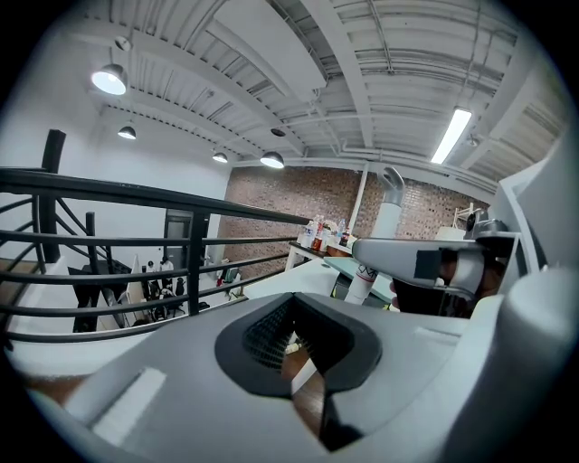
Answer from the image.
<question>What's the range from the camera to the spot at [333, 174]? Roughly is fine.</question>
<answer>The spot at [333, 174] sits about 327 cm away.</answer>
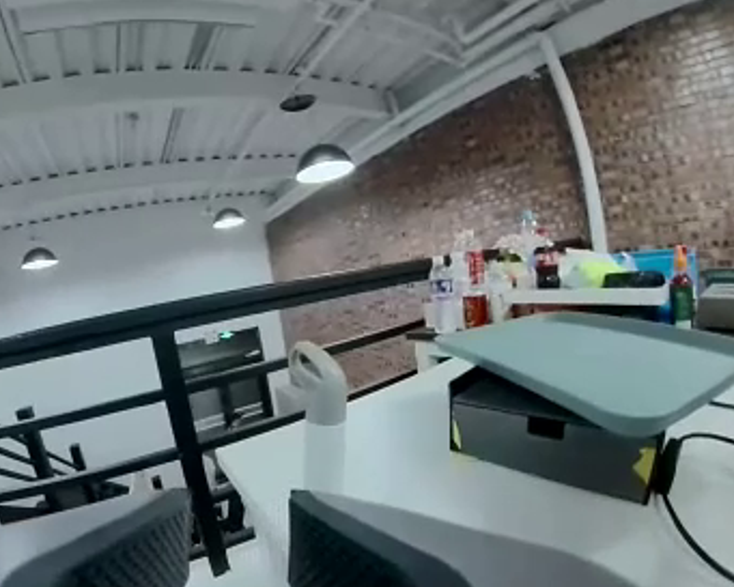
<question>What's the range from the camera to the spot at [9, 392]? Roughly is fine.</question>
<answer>The spot at [9, 392] sits about 258 cm away.</answer>
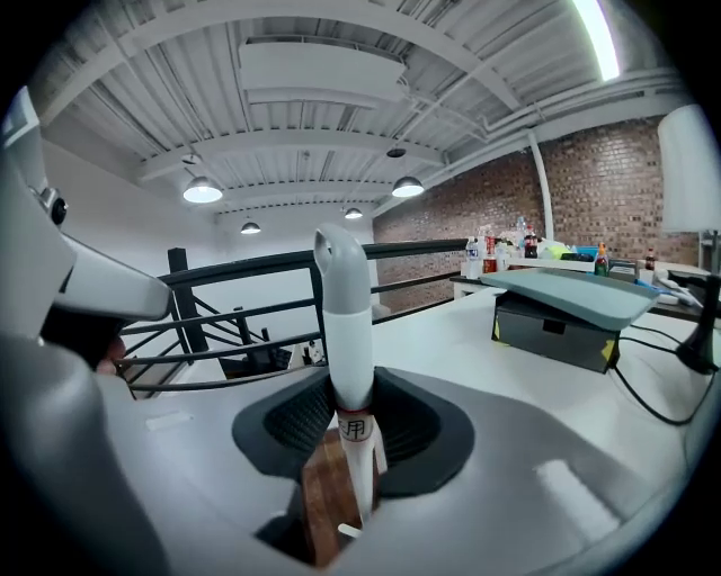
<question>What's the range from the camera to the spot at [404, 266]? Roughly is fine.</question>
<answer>The spot at [404, 266] sits about 478 cm away.</answer>
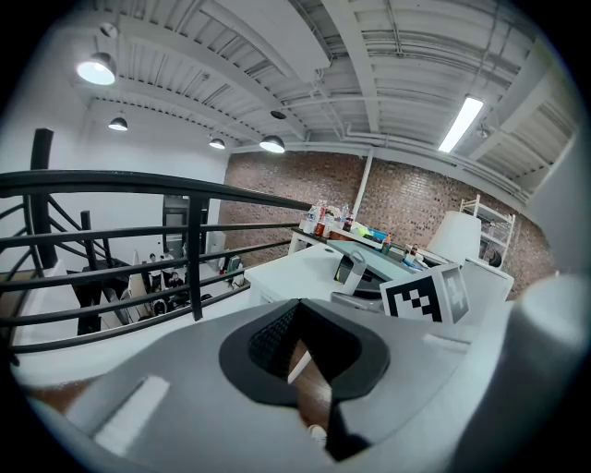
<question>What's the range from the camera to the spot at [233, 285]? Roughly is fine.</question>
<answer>The spot at [233, 285] sits about 385 cm away.</answer>
